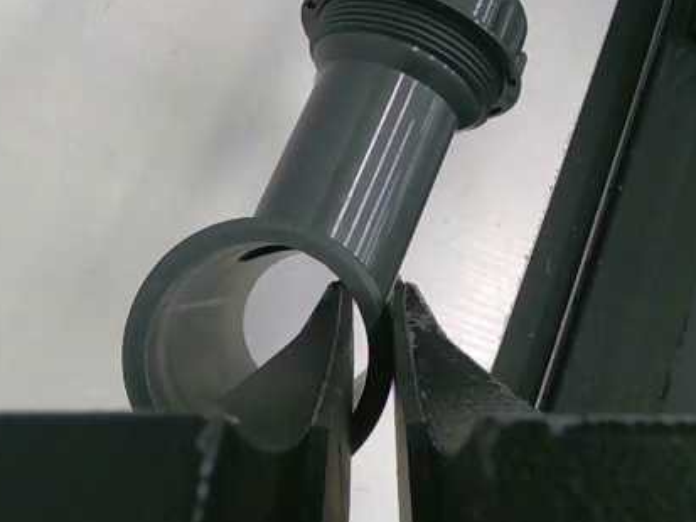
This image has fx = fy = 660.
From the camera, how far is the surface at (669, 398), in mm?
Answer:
Approximately 362 mm
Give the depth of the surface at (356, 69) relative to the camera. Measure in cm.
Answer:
Approximately 16.4 cm
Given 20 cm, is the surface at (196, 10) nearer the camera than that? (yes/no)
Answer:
No
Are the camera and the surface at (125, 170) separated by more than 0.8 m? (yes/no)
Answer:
No
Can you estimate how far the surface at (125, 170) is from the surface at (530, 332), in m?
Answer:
Approximately 0.231 m
